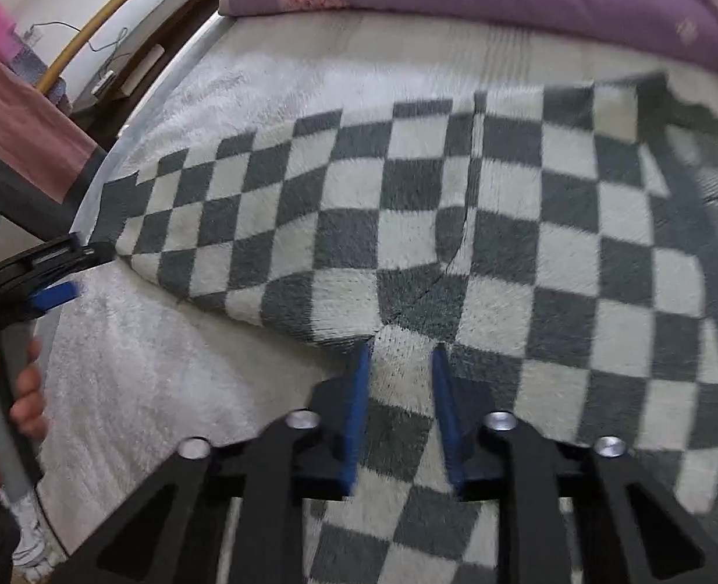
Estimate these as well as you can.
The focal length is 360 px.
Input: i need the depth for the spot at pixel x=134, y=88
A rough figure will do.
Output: 90 centimeters
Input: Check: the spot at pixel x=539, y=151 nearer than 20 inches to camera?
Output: Yes
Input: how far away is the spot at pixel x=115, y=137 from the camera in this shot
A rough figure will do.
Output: 90 centimeters
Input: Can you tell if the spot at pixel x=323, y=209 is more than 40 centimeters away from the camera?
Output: No
